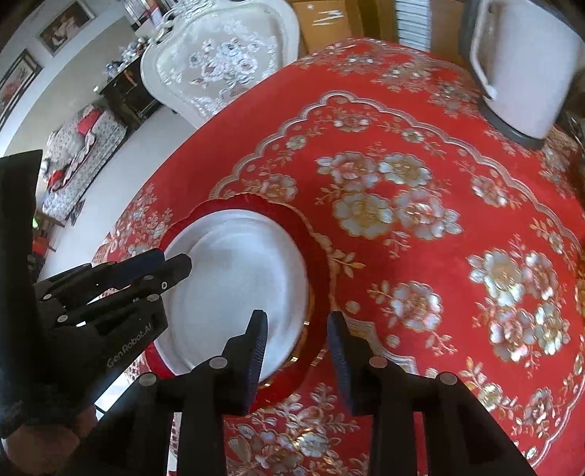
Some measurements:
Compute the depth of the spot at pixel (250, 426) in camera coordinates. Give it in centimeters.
17.7
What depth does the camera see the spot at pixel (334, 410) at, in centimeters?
16.8
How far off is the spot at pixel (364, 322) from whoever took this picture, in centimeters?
19.5
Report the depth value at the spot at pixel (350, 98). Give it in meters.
0.328
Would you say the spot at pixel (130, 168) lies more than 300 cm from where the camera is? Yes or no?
no
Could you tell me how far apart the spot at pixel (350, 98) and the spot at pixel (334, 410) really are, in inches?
16.1
